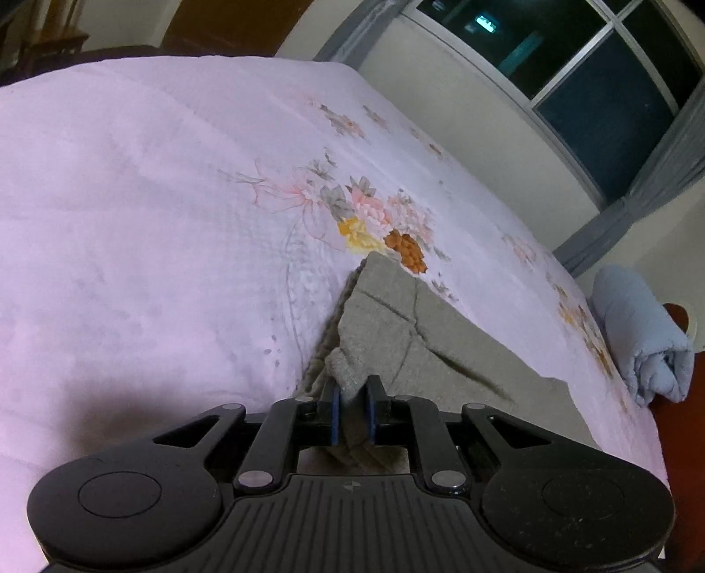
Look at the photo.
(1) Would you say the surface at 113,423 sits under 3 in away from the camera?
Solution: No
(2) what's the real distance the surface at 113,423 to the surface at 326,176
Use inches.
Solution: 12.4 in
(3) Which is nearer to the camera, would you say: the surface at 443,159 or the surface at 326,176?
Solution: The surface at 326,176
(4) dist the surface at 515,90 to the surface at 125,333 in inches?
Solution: 71.4 in
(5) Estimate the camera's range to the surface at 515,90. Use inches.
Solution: 49.2 in
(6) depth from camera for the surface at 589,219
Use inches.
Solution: 59.4 in
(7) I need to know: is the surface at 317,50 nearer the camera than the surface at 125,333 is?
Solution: No
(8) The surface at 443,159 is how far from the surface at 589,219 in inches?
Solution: 49.9 in
